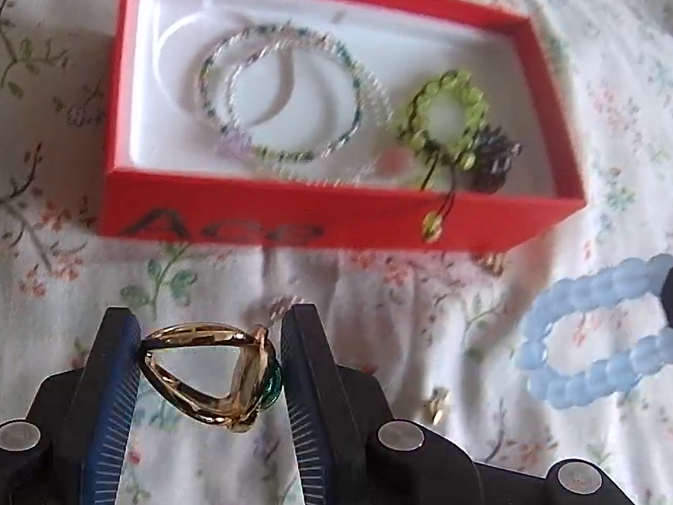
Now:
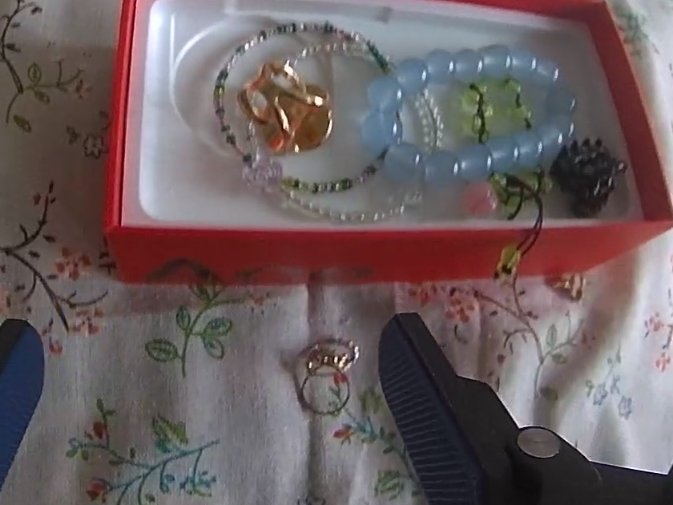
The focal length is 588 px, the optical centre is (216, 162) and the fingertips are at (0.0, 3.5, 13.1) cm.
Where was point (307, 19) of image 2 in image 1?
[273, 17]
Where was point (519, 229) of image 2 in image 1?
[441, 196]
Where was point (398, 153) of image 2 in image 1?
[354, 136]
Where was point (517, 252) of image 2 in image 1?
[438, 217]
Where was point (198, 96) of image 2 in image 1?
[183, 75]
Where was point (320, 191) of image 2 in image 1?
[285, 159]
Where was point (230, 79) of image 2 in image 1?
[214, 65]
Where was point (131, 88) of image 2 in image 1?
[124, 61]
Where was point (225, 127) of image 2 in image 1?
[207, 102]
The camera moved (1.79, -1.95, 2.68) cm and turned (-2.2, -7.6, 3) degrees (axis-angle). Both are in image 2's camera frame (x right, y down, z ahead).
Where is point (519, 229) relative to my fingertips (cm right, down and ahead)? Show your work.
In image 1: (441, 196)
Lens distortion: too large to triangulate
Depth by eye: about 14.6 cm
Right of the camera: about 8.3 cm
Down from the camera: about 1.8 cm
From the fingertips = (right, down, depth) - fingertips = (8.3, 1.8, 14.6) - (0.0, 3.5, 13.1) = (8.3, -1.7, 1.5) cm
Between the fingers? no
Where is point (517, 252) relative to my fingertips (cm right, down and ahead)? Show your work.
In image 1: (438, 217)
Lens distortion: too large to triangulate
Depth by eye: about 14.7 cm
Right of the camera: about 8.4 cm
Down from the camera: about 2.5 cm
From the fingertips = (right, down, depth) - fingertips = (8.4, 2.5, 14.7) - (0.0, 3.5, 13.1) = (8.4, -1.0, 1.6) cm
Between the fingers? no
